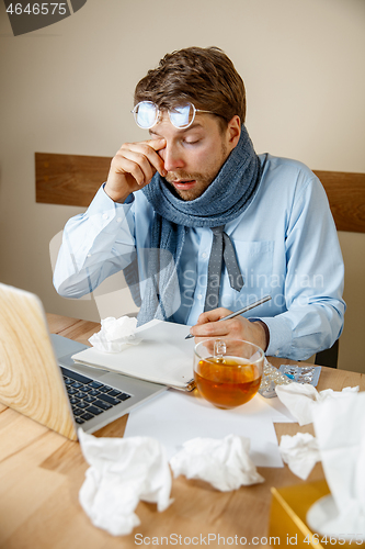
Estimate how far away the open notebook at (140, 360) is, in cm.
95.2
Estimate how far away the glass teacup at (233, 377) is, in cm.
79.1
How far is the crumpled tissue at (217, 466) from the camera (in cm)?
62.1
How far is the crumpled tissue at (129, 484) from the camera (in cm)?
58.0
